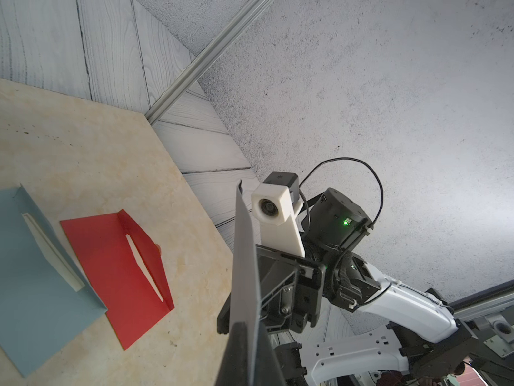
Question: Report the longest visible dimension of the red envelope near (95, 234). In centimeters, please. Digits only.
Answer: 21.8

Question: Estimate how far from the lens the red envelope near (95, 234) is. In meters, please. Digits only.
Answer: 0.389

